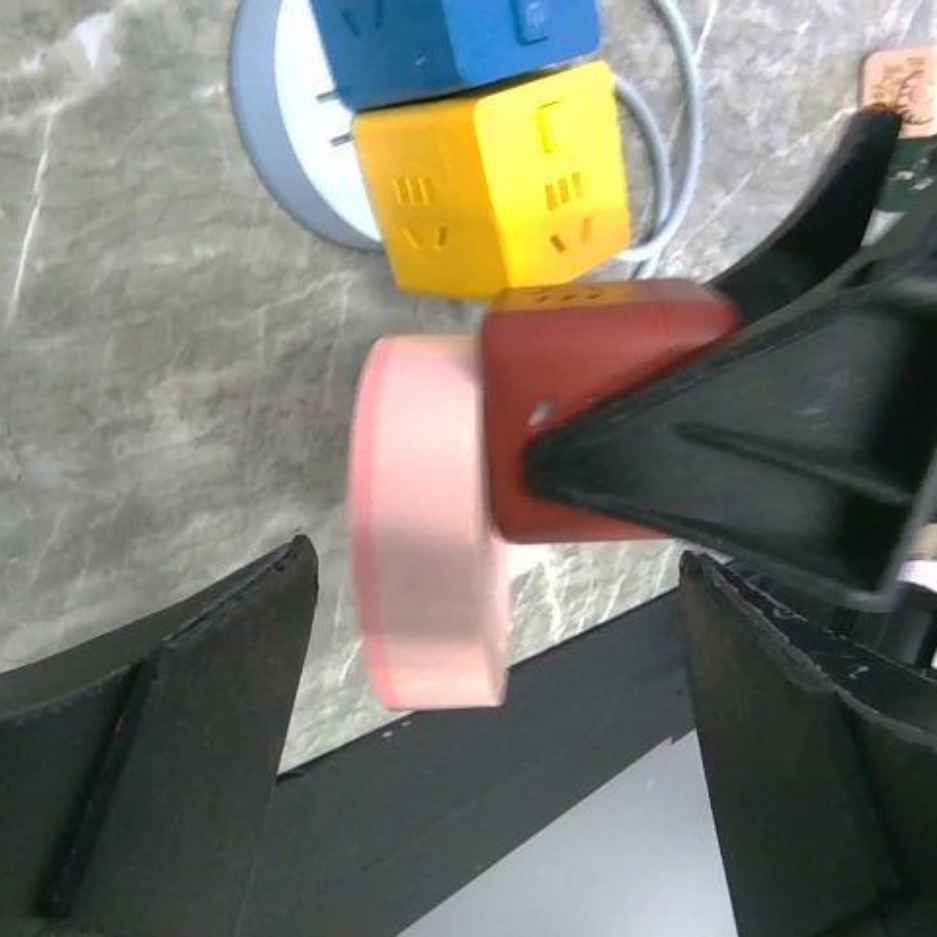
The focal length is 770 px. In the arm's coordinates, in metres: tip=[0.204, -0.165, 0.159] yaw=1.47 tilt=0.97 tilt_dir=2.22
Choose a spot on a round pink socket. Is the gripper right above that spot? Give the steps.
Round pink socket: pixel (426, 551)
Where the gripper would land: (437, 540)
Error right in the picture ≈ -0.001 m
Error up in the picture ≈ -0.002 m
Picture right, in the arm's axes = (cos(yaw), sin(yaw)) = (cos(1.47), sin(1.47)) = (0.101, 0.995)
Picture up, in the arm's axes = (-sin(yaw), cos(yaw)) = (-0.995, 0.101)
Move = error right × picture right + error up × picture up = -0.001 × (0.101, 0.995) + (-0.002) × (-0.995, 0.101) = (0.002, -0.001) m
Target = tip + move = (0.204, -0.165) + (0.002, -0.001) = (0.206, -0.166) m
Length of the move = √(0.002² + (-0.001)²) = 0.002 m
Lined up (within 0.02 m)? 0.002 < 0.02, so yes
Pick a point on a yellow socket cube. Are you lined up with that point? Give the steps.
Yellow socket cube: pixel (496, 184)
Where the gripper would land: (437, 540)
Error right in the picture ≈ 0.061 m
Error up in the picture ≈ 0.076 m
Picture right, in the arm's axes = (cos(yaw), sin(yaw)) = (cos(1.47), sin(1.47)) = (0.101, 0.995)
Picture up, in the arm's axes = (-sin(yaw), cos(yaw)) = (-0.995, 0.101)
Move = error right × picture right + error up × picture up = 0.061 × (0.101, 0.995) + 0.076 × (-0.995, 0.101) = (-0.069, 0.068) m
Target = tip + move = (0.204, -0.165) + (-0.069, 0.068) = (0.135, -0.097) m
Length of the move = √((-0.069)² + 0.068²) = 0.097 m
Lined up (within 0.02 m)? 0.097 ≥ 0.02, so no
